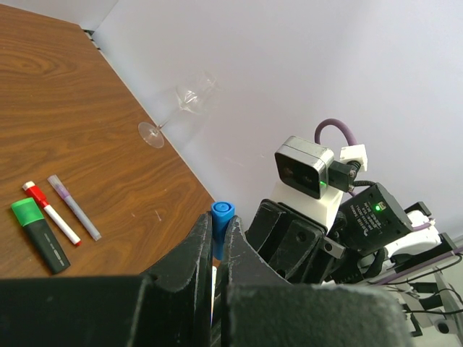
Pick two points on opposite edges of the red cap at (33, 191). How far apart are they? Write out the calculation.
Actual size ≈ 3.9 cm
Opposite edges: (25, 184), (48, 204)
Apparent size = sqrt((48 - 25)^2 + (204 - 184)^2) = 30 px
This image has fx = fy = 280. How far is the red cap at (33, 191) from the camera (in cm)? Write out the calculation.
Depth = focal length * actual size / apparent size = 280 * 3.9 / 30 = 36.4 cm
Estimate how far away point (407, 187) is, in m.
0.69
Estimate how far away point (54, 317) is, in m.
0.03
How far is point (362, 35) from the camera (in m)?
0.63
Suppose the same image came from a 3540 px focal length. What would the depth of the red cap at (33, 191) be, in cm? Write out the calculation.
Depth = focal length * actual size / apparent size = 3540 * 3.9 / 30 = 460.2 cm
